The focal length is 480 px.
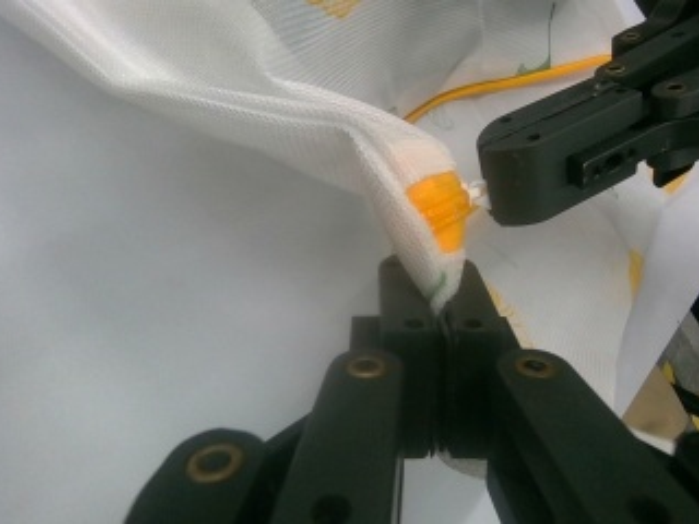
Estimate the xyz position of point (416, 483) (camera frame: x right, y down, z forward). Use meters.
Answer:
(0.024, 0.080, 0.170)

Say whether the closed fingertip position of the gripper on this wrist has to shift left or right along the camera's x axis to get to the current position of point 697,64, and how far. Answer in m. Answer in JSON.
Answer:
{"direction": "right", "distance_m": 0.079}

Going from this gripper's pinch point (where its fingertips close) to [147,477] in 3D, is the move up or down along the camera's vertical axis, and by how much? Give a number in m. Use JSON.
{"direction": "down", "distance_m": 0.052}

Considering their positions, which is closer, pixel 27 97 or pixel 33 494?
pixel 33 494

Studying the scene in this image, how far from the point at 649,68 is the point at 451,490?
15.3 centimetres

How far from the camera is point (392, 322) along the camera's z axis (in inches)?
3.30

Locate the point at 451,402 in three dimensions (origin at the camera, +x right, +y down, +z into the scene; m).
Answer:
(0.017, 0.024, 0.079)

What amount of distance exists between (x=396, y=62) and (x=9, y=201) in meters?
0.150

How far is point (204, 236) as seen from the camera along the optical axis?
0.160m

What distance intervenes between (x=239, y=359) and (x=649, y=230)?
10.47 inches

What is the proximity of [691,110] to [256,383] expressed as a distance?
0.461 ft

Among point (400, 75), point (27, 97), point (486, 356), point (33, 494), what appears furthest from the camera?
point (400, 75)

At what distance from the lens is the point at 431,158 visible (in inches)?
3.77

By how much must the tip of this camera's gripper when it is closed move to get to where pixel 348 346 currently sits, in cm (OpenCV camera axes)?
(-1.7, 2.3, 5.9)

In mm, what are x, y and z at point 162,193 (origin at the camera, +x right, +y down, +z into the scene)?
(-61, -22, 158)

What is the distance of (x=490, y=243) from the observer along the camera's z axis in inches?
8.64

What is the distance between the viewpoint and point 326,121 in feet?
0.294

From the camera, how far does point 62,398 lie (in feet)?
0.427

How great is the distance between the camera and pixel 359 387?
0.068m

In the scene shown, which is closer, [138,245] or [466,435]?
[466,435]

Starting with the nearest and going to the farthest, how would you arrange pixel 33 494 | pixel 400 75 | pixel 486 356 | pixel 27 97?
1. pixel 486 356
2. pixel 33 494
3. pixel 27 97
4. pixel 400 75

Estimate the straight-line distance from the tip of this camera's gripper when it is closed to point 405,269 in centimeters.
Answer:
1.2

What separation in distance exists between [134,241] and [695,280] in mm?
329

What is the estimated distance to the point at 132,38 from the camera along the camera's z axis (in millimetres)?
133

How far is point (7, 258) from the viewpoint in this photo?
0.134 meters

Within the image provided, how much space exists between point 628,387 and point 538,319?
0.069 m
